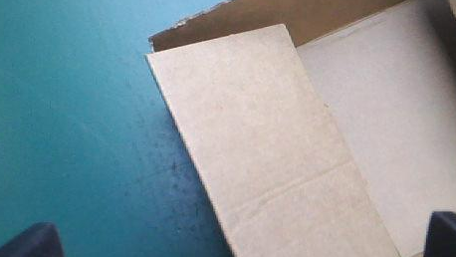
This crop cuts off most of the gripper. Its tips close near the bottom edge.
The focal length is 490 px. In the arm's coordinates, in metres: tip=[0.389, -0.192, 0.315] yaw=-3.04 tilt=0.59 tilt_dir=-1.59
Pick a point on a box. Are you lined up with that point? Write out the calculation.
Box: pixel (360, 28)
Where the gripper would land: (216, 241)
Gap right in the picture ≈ 0.115 m
Gap up in the picture ≈ 0.158 m
Picture right, in the arm's axes = (cos(yaw), sin(yaw)) = (cos(-3.04), sin(-3.04)) = (-0.995, -0.101)
Picture up, in the arm's axes = (-sin(yaw), cos(yaw)) = (0.101, -0.995)
Move = gap right * picture right + gap up * picture up = 0.115 * (-0.995, -0.101) + 0.158 * (0.101, -0.995) = (-0.098, -0.169) m
New position = tip + move = (0.389, -0.192) + (-0.098, -0.169) = (0.291, -0.361) m
Length of the move = sqrt((-0.098)^2 + (-0.169)^2) = 0.195 m
Lined up (within 0.02 m)? 0.195 >= 0.02, so no
